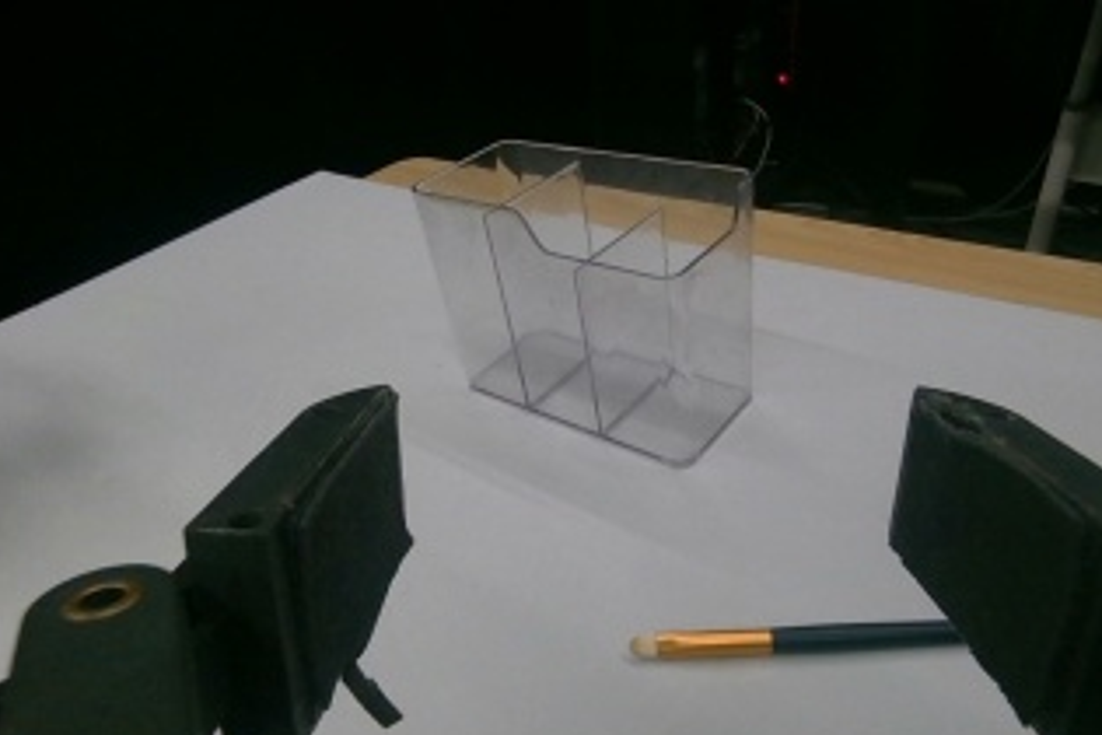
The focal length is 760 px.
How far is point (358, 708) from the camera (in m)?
0.24
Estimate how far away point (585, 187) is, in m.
0.33
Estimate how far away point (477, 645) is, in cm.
25.4
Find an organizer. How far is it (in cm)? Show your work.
Pixel: (561, 351)
Opposite edges: (438, 282), (750, 322)
Size in pixels = sqrt((750 - 438)^2 + (322 - 282)^2) = 315 px
True size: about 13.5 cm
Distance = focal length * true size / size in pixels = 760 * 13.5 / 315 = 32.6 cm
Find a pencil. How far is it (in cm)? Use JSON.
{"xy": [886, 635], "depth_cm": 22.8}
